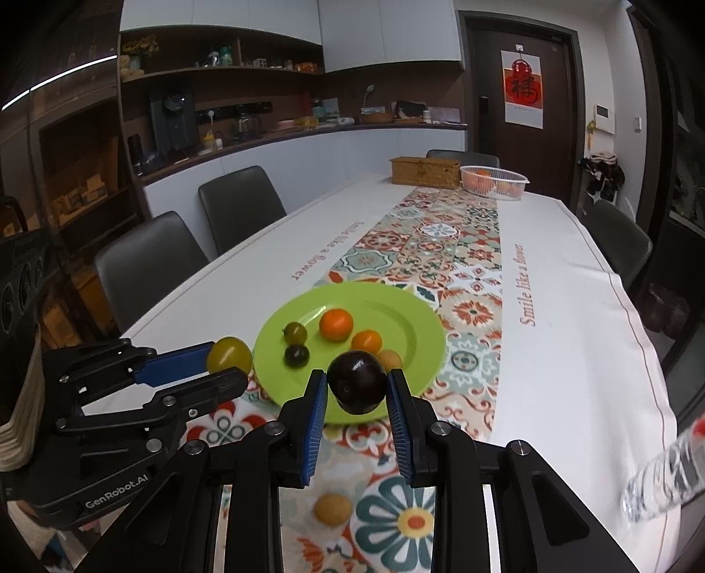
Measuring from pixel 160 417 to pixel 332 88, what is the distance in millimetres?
2536

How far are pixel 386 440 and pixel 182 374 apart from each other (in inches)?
6.91

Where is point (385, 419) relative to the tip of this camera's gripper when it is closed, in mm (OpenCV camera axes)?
(26, 72, 108)

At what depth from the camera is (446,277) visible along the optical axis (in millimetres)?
420

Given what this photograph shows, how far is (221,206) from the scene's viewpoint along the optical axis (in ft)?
3.113

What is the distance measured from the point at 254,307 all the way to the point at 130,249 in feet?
2.074

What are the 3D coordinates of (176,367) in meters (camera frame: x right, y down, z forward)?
(-0.108, 0.038, 0.134)

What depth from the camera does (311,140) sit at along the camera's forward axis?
145.0 centimetres

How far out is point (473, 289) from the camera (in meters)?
0.388

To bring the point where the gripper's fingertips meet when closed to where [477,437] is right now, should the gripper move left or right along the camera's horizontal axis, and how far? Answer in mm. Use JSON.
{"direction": "right", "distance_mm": 109}

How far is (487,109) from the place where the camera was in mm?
1577

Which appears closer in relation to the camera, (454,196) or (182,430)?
(182,430)

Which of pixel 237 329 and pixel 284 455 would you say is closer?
pixel 284 455

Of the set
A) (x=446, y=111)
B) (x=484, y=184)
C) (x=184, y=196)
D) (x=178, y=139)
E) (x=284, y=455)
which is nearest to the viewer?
(x=284, y=455)

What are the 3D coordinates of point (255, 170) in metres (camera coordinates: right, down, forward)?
(-0.461, -0.603, 1.070)

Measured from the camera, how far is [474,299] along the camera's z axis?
1.210 ft

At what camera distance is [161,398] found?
3.72 inches

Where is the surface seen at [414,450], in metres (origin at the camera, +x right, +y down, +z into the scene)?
(0.017, 0.043, 0.070)

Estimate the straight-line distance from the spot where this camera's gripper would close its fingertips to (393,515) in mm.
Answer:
136

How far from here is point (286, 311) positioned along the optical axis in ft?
1.155

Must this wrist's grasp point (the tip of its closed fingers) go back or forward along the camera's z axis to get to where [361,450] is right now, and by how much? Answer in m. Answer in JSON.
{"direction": "forward", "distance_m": 0.085}

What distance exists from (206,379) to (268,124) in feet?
6.628

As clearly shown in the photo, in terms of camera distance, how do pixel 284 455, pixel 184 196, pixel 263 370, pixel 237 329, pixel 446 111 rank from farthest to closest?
pixel 446 111
pixel 184 196
pixel 237 329
pixel 263 370
pixel 284 455

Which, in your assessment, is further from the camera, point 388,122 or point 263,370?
point 388,122

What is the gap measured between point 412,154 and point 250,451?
2.019 metres

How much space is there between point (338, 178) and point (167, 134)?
122.8 cm

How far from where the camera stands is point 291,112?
1725 mm
